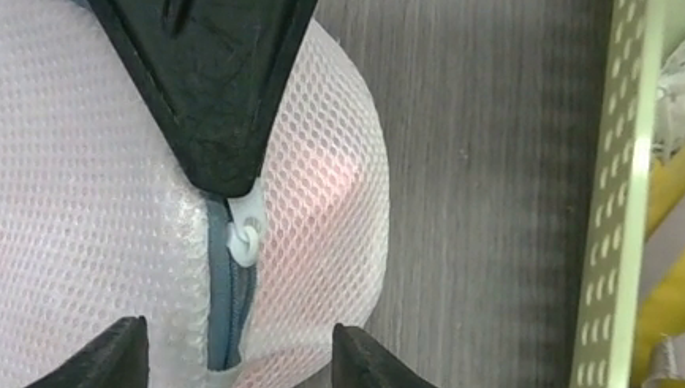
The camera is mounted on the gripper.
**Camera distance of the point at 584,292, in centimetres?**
27 centimetres.

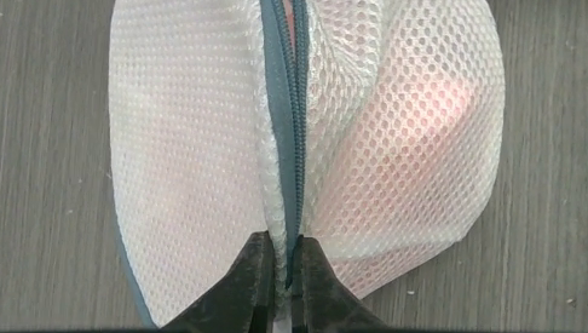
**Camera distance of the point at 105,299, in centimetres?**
32 centimetres.

